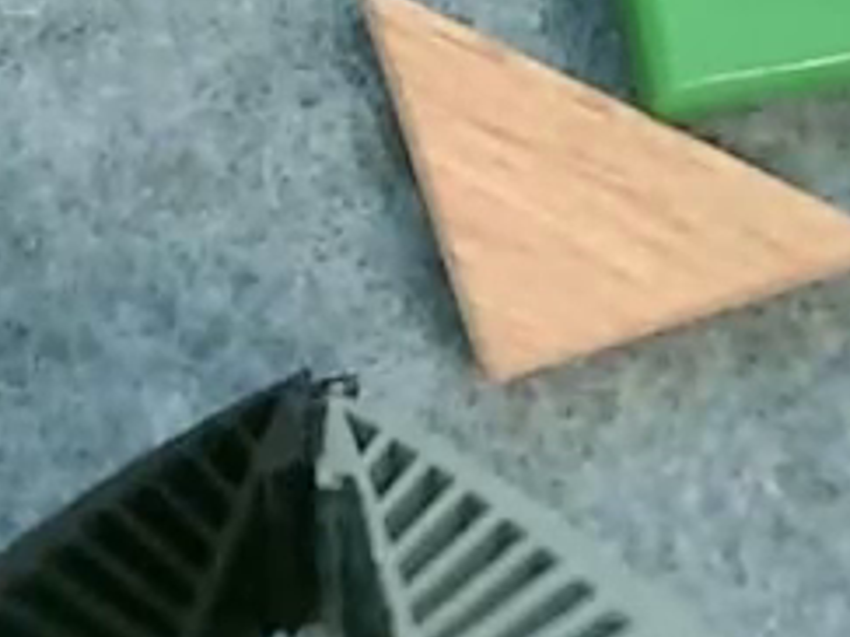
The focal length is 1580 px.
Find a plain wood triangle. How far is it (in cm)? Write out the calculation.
Position in the image: (592, 225)
Opposite edges: (501, 381), (632, 110)
Apparent span = √((632 - 501)² + (381 - 110)²) = 301 px
Physical span ≈ 2.4 cm
Depth = focal length × physical span / apparent span = 1580 × 2.4 / 301 = 12.6 cm
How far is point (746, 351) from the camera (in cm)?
13.3
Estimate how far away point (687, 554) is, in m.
0.132
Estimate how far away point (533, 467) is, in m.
0.133
